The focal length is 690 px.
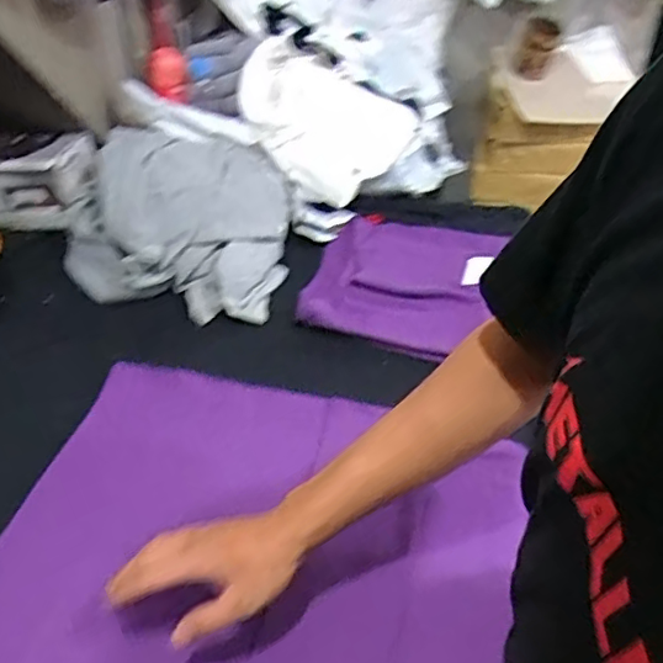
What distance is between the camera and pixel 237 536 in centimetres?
56.0

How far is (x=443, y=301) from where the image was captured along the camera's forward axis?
37.98 inches

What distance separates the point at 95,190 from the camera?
0.999 meters

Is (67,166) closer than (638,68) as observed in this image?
Yes

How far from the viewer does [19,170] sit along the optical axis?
1.052 metres

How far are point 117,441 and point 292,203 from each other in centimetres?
49.8

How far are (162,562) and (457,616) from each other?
0.876ft

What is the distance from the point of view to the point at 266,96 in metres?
1.170

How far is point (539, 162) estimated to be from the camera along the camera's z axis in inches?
59.20

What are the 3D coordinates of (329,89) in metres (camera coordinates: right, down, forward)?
(-0.003, -0.408, 1.155)

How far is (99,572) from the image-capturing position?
0.659 m

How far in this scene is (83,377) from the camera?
0.941 m

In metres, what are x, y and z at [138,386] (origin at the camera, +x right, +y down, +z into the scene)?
(-0.234, 0.067, 0.832)

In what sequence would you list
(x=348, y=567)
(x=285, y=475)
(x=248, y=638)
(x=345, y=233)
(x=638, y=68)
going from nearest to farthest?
(x=248, y=638)
(x=348, y=567)
(x=285, y=475)
(x=345, y=233)
(x=638, y=68)

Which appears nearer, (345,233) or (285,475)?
(285,475)

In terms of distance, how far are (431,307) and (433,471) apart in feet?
1.403

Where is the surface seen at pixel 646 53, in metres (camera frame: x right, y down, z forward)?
(0.732, -0.646, 1.595)

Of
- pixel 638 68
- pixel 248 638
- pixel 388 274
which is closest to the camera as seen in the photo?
pixel 248 638

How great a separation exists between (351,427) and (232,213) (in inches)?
16.04

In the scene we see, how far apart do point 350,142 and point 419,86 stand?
0.225 metres

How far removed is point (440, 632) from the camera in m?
0.606

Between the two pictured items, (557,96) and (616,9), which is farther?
(616,9)

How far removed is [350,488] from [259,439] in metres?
0.232
